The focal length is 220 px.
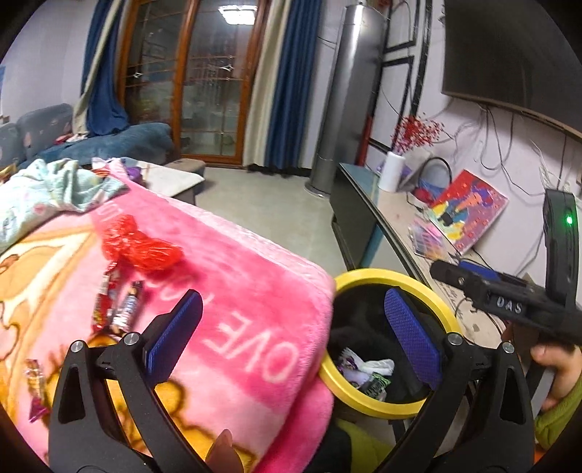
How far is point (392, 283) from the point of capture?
1.270ft

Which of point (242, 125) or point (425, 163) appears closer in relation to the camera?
point (425, 163)

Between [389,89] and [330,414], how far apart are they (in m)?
1.98

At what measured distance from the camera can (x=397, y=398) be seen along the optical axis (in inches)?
13.09

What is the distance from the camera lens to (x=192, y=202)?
36.14 inches

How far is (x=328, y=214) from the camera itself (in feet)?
5.58

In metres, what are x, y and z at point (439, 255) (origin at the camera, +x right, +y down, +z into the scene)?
(0.469, 0.075, 0.591)

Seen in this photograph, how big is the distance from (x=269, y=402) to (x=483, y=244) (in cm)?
94.3

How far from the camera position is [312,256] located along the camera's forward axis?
1256 millimetres

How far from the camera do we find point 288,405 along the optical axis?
0.15 meters

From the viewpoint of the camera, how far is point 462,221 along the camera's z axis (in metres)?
0.69

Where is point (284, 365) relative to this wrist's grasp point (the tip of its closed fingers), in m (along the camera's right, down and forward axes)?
(-0.005, 0.088, 0.049)

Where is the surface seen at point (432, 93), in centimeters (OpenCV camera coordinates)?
(83.1, -81.3, 93.1)

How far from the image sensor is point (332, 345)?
46.5 cm

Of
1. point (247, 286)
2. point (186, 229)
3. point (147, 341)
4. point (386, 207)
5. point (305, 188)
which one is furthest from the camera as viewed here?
point (305, 188)

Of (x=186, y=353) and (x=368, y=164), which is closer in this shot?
(x=186, y=353)

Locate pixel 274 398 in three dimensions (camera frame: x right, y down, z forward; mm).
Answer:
(-14, 142, 152)

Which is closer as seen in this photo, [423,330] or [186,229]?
[423,330]

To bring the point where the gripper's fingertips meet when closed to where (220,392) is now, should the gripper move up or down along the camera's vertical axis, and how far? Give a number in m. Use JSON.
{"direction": "down", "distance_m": 0.101}

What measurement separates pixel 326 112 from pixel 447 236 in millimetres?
1414

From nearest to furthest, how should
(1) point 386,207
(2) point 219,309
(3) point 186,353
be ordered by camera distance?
(3) point 186,353
(2) point 219,309
(1) point 386,207

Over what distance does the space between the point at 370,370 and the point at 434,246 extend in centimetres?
44.4

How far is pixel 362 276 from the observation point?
38.1cm

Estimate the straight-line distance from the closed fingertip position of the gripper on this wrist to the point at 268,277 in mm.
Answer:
150

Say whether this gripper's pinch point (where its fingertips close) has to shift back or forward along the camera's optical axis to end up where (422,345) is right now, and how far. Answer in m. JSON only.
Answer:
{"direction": "back", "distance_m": 0.062}

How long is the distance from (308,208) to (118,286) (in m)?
1.58

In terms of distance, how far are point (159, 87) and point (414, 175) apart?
2.60 m
